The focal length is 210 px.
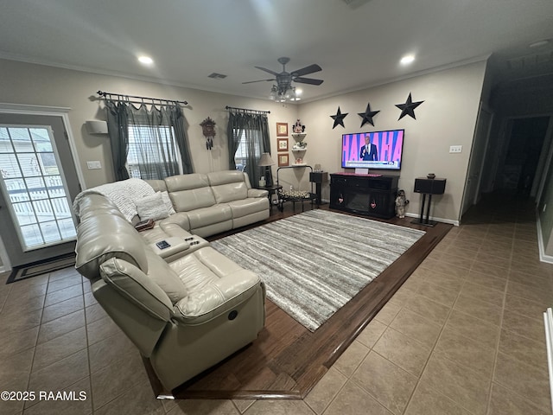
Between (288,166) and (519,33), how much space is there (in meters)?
4.18

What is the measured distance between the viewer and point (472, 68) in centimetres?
318

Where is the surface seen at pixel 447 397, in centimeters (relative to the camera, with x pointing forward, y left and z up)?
(123, -98, -109)

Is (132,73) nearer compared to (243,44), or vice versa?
(243,44)

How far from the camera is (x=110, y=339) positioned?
1712 millimetres

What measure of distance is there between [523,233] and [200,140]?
5.72 metres

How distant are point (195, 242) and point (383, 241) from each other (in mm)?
2614

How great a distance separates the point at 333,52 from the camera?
281 cm

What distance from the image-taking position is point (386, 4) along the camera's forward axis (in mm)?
1873

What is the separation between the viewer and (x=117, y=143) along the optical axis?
329 cm

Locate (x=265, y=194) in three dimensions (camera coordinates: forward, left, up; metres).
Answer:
(4.31, 0.22, 0.25)

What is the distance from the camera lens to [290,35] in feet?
7.69

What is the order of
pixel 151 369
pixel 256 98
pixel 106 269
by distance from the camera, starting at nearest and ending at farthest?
pixel 106 269, pixel 151 369, pixel 256 98

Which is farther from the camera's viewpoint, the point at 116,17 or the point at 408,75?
the point at 408,75

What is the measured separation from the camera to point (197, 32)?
2.26 meters

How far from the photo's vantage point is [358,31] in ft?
7.57

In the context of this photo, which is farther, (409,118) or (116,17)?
(409,118)

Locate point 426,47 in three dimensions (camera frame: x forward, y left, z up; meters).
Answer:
(2.76, -1.94, 2.07)

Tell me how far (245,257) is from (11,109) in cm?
340

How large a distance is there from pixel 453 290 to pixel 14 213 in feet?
17.2

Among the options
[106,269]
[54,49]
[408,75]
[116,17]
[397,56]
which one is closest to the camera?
[106,269]

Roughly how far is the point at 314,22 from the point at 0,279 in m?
4.60

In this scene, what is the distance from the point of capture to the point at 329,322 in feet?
5.86
